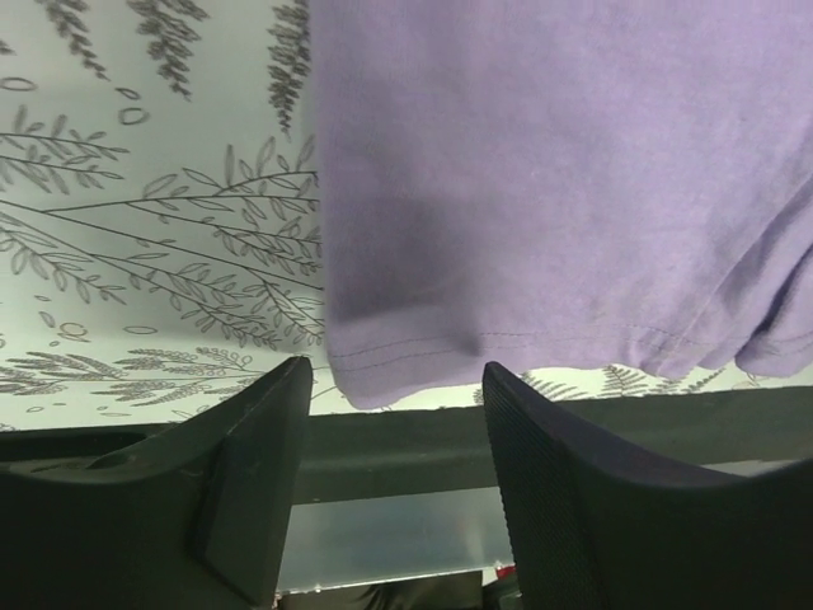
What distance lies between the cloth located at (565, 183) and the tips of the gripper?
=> ~7.2 cm
